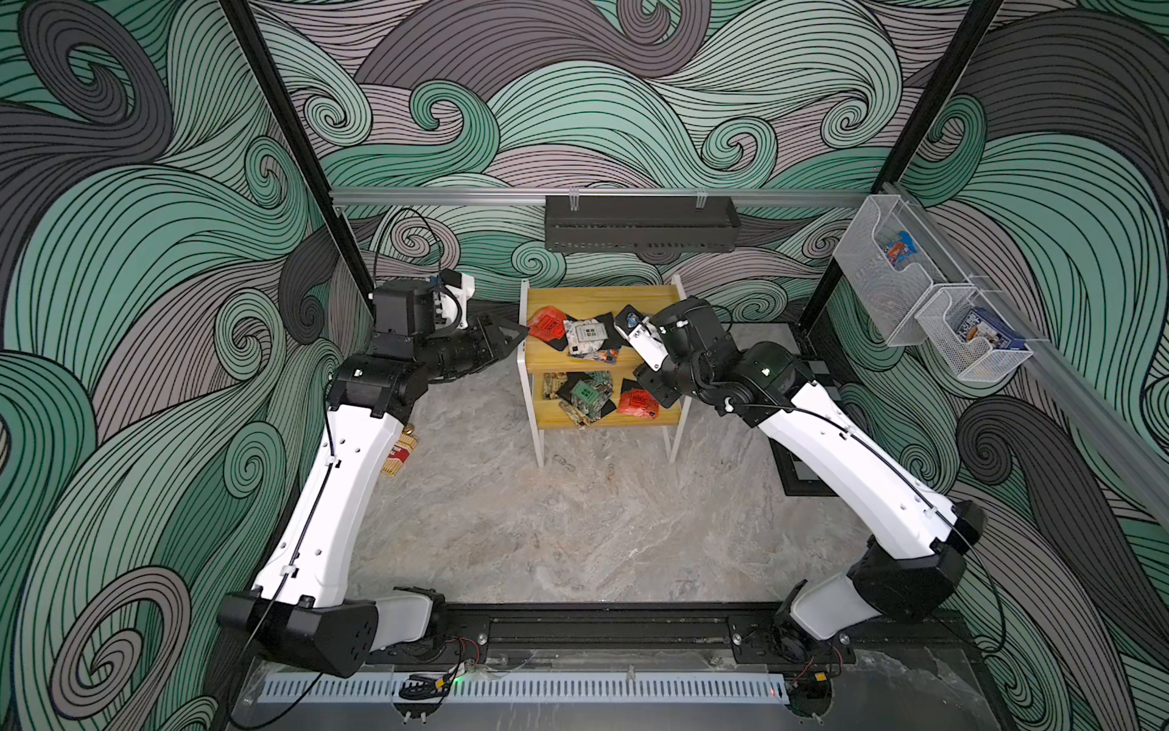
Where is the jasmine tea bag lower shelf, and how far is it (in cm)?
(586, 398), 86.5 cm
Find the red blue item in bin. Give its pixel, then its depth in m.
(897, 251), 0.854 m
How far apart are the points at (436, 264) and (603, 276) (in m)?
0.432
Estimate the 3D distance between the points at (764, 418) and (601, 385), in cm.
45.7
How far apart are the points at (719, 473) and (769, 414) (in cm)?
54.8
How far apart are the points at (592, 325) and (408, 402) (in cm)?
36.0
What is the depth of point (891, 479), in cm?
42.0
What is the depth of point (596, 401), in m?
0.863
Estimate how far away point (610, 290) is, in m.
0.813
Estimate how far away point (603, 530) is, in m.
0.872
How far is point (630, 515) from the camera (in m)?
0.894
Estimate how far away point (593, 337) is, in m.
0.739
